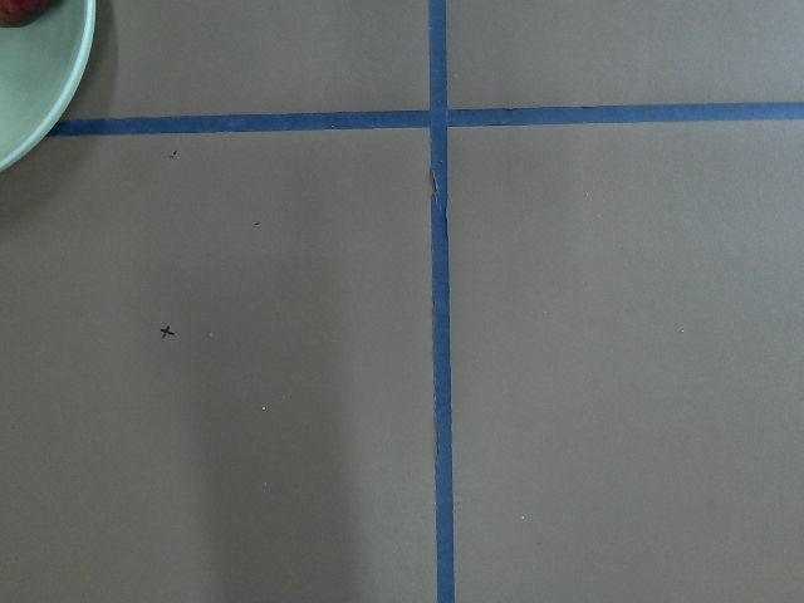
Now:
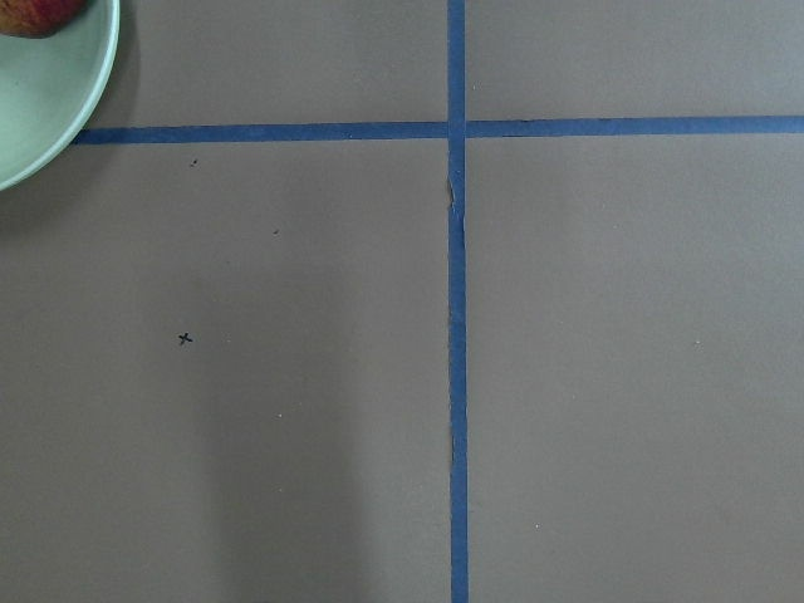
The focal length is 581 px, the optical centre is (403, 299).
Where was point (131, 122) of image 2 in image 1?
[110, 113]
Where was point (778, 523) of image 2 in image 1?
[764, 511]
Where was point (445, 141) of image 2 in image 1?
[427, 130]
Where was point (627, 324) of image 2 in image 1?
[611, 314]
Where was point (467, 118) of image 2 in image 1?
[449, 107]
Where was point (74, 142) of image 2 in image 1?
[52, 134]
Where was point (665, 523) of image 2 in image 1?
[650, 513]
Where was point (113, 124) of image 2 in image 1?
[92, 116]
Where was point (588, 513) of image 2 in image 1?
[574, 503]
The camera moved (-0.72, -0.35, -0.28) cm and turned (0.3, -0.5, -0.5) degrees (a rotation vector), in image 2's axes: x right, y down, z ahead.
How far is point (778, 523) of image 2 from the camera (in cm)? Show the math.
Same point in image 1: (764, 511)
Lens distortion: small
With the camera's turn undone = (764, 511) rotated by (-0.3, 0.5, 0.5) degrees = (770, 519)
Parallax in x = 770 - 778 = -8 px, too small to triangulate
Depth by eye ≈ 34.6 cm
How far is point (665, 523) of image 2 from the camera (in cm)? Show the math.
Same point in image 1: (650, 513)
Lens distortion: small
With the camera's turn undone = (650, 513) rotated by (-0.3, 0.5, 0.5) degrees = (655, 519)
Parallax in x = 655 - 665 = -10 px
Pixels from centre = 655 - 403 = 252 px
Depth = (focal length · move right - pixels from centre · move ahead) / parallax = (581 · (-0.72) - 252 · (-0.28)) / (-10) = (-418.32 - (-70.56)) / (-10) = -347.76 / (-10) = 34.8 cm
